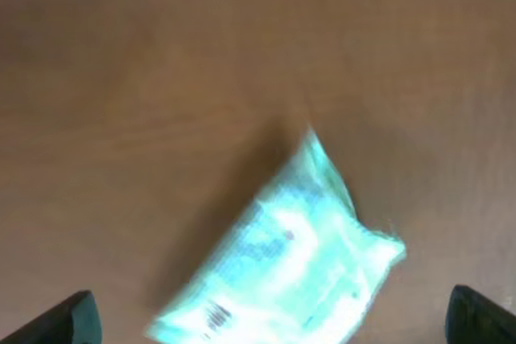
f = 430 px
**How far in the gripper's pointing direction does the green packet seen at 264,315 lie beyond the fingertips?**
Approx. 0.084m.

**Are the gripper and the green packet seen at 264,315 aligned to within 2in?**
Nope.

